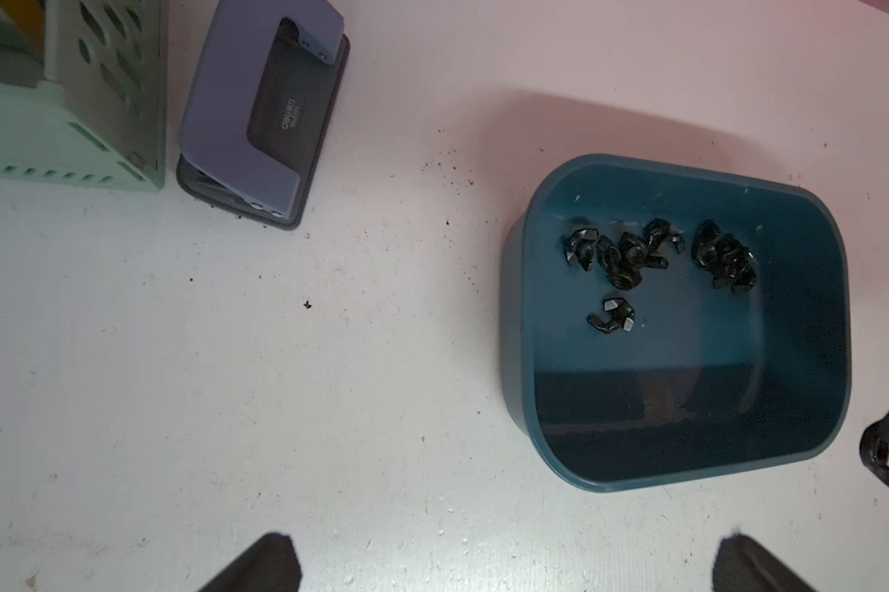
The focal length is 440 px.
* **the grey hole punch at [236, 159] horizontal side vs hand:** left
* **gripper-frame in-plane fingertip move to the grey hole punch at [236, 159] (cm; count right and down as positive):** -11.4, -5.7
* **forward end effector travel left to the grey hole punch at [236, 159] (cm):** 13.4
